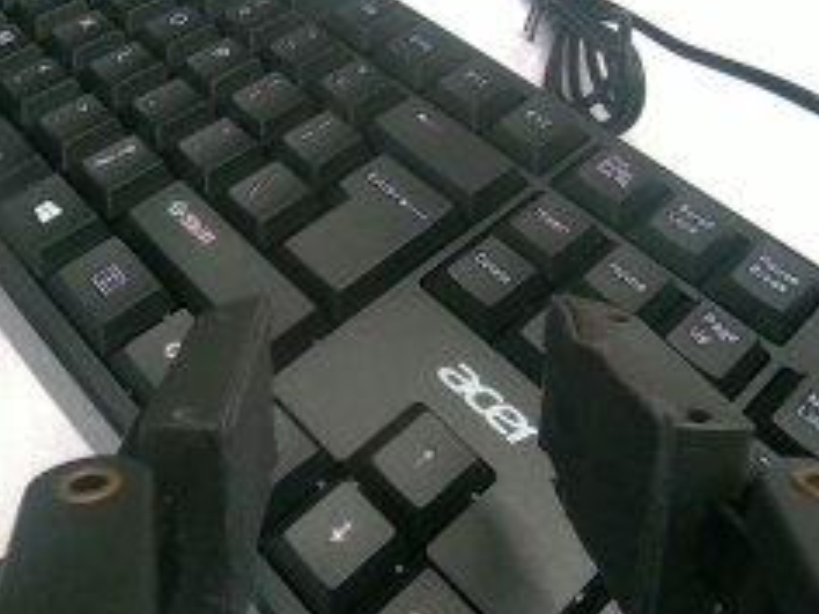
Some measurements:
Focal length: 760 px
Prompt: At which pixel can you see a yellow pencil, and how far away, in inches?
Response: I'd need a view that shows the yellow pencil, and this one doesn't.

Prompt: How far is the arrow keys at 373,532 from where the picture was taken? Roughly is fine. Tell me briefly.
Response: 5 inches or so.

